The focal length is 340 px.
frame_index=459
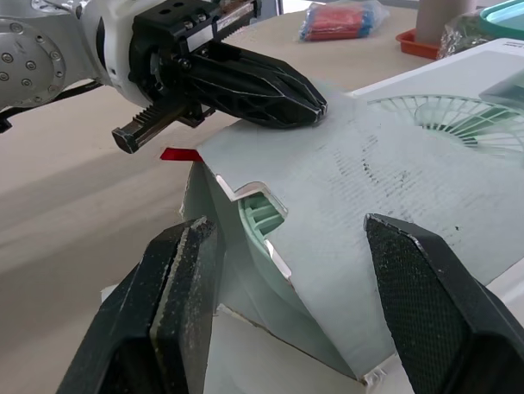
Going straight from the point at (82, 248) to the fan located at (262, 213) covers 0.179 m.
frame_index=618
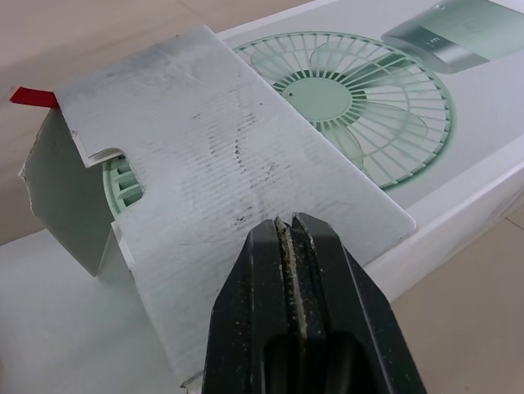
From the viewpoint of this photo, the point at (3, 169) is 0.232 m away.
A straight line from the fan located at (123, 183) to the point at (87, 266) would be 0.077 m long.
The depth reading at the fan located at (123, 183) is 0.123 m.
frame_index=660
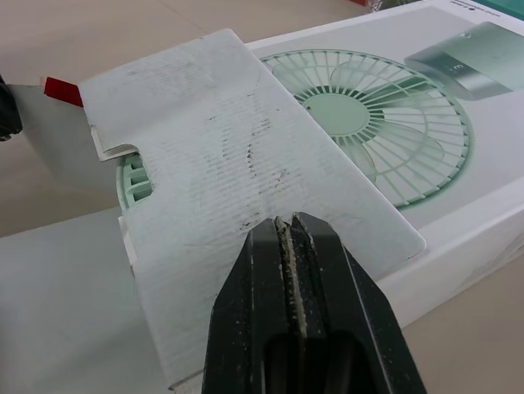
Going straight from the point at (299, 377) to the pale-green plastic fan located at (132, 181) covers 0.091 m.
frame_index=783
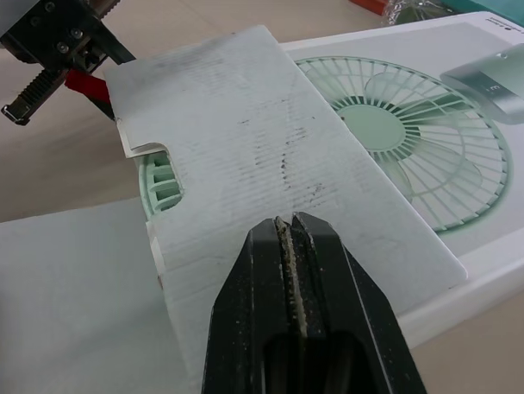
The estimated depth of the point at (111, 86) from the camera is 0.144 m.
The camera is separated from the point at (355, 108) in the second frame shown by 0.138 m.
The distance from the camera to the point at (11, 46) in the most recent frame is 0.151 m.
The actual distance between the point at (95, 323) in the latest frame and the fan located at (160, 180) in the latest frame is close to 0.085 m.
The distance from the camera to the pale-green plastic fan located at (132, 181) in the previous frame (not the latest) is 0.124 m.
